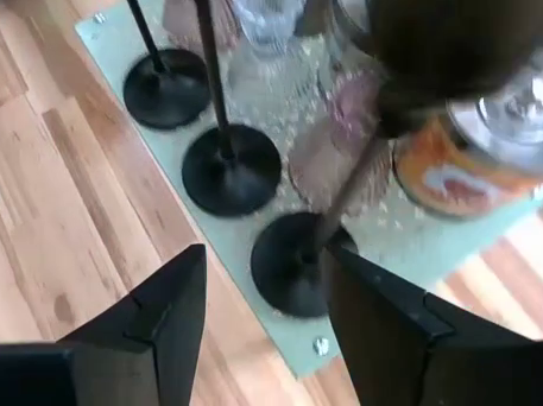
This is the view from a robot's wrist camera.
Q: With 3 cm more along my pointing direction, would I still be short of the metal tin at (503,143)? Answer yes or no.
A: Yes.
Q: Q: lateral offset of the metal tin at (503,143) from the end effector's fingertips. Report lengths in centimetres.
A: The sideways correction needed to align the end effector with the metal tin at (503,143) is 10.8 cm right.
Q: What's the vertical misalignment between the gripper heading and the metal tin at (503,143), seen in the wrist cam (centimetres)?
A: Aligning the fingers with the metal tin at (503,143), as seen in the wrist camera, takes a vertical move of 1.8 cm up.
